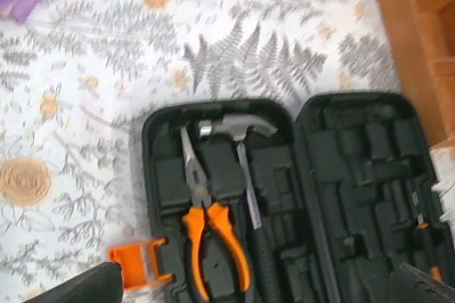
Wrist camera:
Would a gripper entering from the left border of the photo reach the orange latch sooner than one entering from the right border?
yes

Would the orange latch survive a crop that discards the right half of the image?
yes

